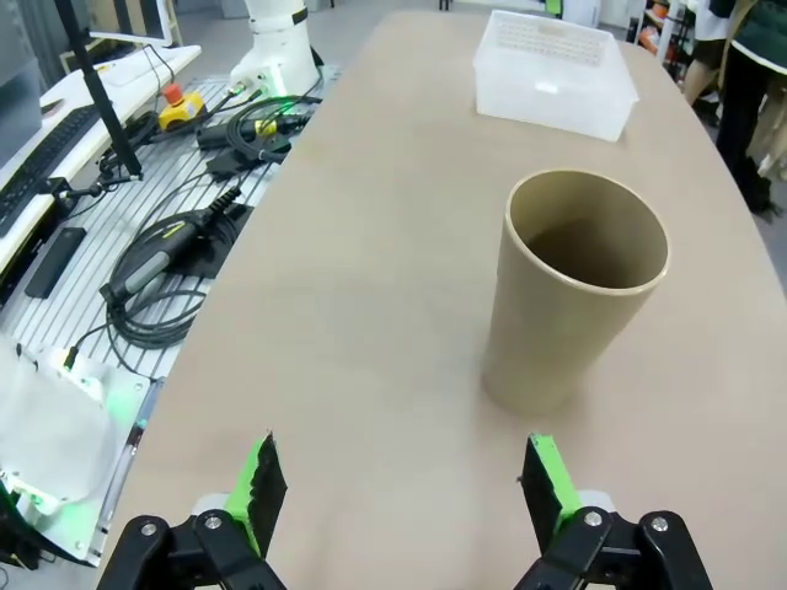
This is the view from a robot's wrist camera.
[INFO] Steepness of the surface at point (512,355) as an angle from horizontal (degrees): 86
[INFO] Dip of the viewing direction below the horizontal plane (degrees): 53
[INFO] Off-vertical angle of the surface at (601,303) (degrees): 3
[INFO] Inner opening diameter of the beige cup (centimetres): 8.1
